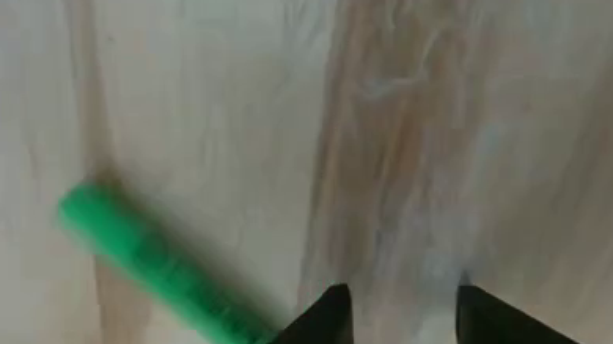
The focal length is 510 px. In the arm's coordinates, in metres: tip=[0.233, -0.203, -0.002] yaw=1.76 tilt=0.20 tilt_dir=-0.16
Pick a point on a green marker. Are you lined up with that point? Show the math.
Green marker: pixel (159, 264)
Spot straight below the gripper: (398, 293)
Offset right in the image ≈ -0.050 m
Offset up in the image ≈ 0.009 m
Image right, in the arm's axes = (cos(yaw), sin(yaw)) = (cos(1.76), sin(1.76)) = (-0.188, 0.982)
Image up, in the arm's axes = (-sin(yaw), cos(yaw)) = (-0.982, -0.188)
Move = offset right × image right + offset up × image up = -0.050 × (-0.188, 0.982) + 0.009 × (-0.982, -0.188) = (0.001, -0.051) m
Goal = tip + move = (0.233, -0.203) + (0.001, -0.051) = (0.234, -0.254) m
Length of the move = √(0.001² + (-0.051)²) = 0.051 m
Lined up (within 0.02 m)? 0.051 ≥ 0.02, so no
